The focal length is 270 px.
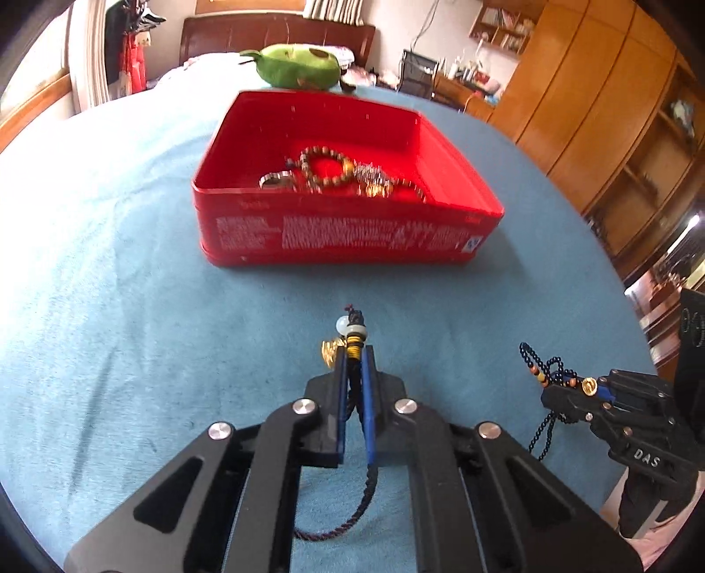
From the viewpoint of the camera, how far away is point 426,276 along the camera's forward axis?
0.768 ft

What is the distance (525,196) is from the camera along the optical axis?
0.431 meters

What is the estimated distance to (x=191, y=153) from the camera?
0.832 ft

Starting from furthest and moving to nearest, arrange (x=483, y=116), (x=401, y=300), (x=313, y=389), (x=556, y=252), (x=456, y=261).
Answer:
(x=483, y=116)
(x=556, y=252)
(x=456, y=261)
(x=401, y=300)
(x=313, y=389)

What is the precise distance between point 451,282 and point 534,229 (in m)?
0.251

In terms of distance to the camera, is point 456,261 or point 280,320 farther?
point 456,261

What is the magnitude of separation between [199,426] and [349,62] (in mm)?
2520

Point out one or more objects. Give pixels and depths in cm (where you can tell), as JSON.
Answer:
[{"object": "blue cloth", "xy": [133, 309], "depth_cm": 14.5}, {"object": "open red tin", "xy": [343, 233], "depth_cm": 18.8}, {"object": "dark cord pendant", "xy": [353, 334]}, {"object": "green plush toy", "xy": [298, 66], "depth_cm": 39.2}, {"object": "brown bead bracelet", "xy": [326, 164]}]

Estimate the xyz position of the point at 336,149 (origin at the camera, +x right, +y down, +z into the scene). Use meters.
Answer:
(-0.023, -0.185, 0.325)

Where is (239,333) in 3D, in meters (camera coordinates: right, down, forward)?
(-0.075, 0.029, 0.163)

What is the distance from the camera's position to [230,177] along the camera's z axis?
0.238 m

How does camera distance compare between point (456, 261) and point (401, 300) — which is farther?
point (456, 261)

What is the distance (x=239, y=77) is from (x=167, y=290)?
60.2cm

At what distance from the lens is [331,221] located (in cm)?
17.5

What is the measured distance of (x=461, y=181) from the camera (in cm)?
26.5

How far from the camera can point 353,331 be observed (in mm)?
125

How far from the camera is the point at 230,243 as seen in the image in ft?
0.557

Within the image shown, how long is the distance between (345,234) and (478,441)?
15.6cm
